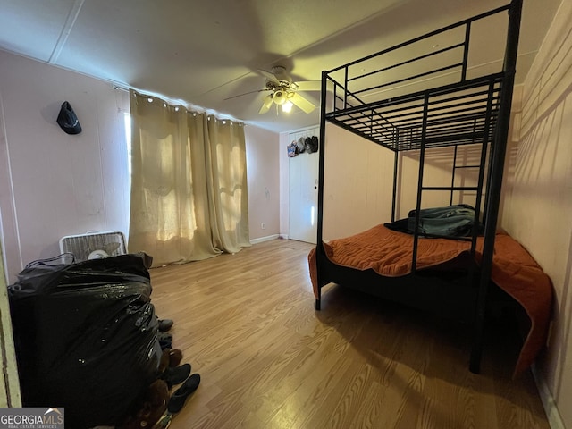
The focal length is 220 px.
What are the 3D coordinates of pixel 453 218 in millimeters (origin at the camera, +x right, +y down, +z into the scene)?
(1625, 39, 2174)

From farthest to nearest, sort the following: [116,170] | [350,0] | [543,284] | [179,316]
[116,170]
[179,316]
[350,0]
[543,284]

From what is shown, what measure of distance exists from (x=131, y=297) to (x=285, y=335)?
991 millimetres

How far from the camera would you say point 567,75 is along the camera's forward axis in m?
1.18

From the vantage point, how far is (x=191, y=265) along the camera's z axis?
3.00m

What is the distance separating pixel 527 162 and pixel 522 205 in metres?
0.35

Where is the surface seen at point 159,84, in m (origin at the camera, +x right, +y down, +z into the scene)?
(-1.37, -1.41, 2.44)

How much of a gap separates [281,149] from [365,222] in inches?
87.8

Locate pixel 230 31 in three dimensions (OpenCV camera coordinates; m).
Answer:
(-0.40, -1.31, 1.61)

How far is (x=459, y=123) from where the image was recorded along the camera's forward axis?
7.41 ft

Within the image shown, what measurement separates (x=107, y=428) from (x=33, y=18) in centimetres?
251

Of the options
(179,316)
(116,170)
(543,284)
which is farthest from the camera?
(116,170)

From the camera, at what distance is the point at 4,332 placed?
21.2 inches

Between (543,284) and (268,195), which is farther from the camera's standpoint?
(268,195)

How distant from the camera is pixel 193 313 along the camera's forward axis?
1844 mm

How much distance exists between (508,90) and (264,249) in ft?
11.0

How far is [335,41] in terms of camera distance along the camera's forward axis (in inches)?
67.0

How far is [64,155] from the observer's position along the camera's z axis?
7.37 ft

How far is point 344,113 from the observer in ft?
5.24

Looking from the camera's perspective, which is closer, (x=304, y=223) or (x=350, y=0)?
(x=350, y=0)

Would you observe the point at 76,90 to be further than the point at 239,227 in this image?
No

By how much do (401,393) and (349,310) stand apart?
0.77m

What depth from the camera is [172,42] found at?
5.72 feet
